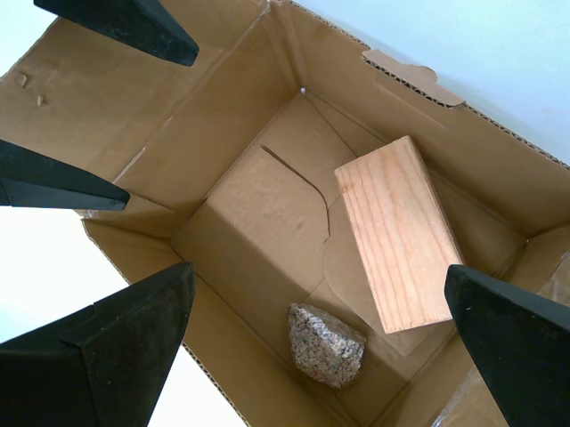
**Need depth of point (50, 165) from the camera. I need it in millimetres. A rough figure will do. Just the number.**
133

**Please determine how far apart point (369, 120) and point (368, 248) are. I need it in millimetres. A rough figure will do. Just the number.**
113

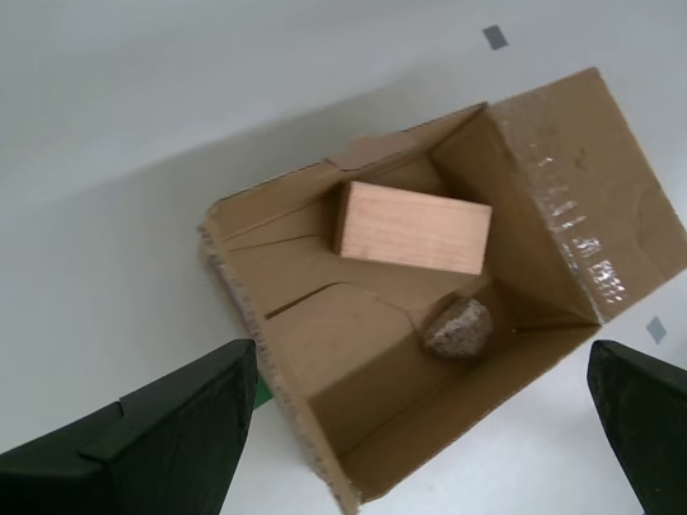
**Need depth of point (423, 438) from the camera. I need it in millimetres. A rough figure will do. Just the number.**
342

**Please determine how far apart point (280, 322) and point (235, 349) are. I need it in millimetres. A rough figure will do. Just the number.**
303

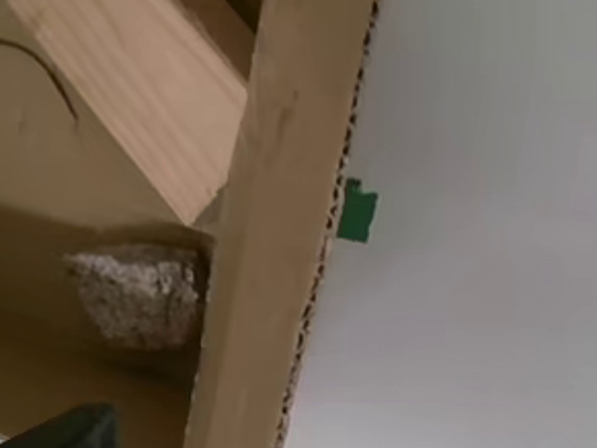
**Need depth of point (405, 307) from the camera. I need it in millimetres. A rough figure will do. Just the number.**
341

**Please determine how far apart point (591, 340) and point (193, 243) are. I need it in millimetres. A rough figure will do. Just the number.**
175

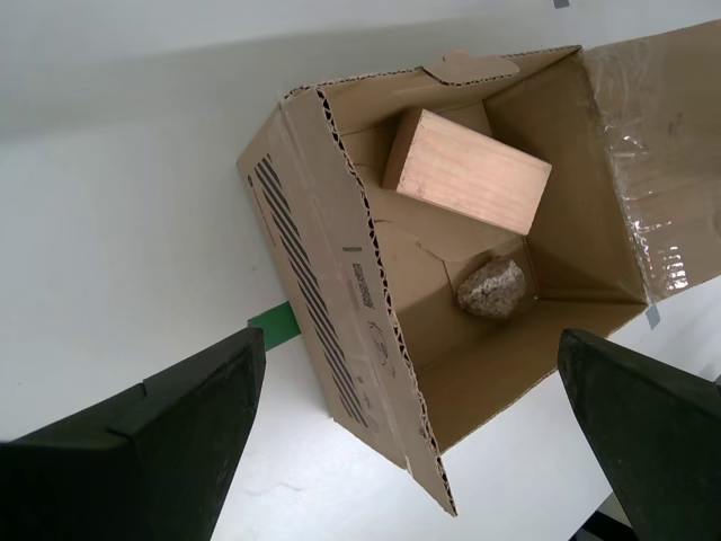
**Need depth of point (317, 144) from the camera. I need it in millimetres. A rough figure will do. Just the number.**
163

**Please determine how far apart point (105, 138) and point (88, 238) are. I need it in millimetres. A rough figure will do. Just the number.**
61

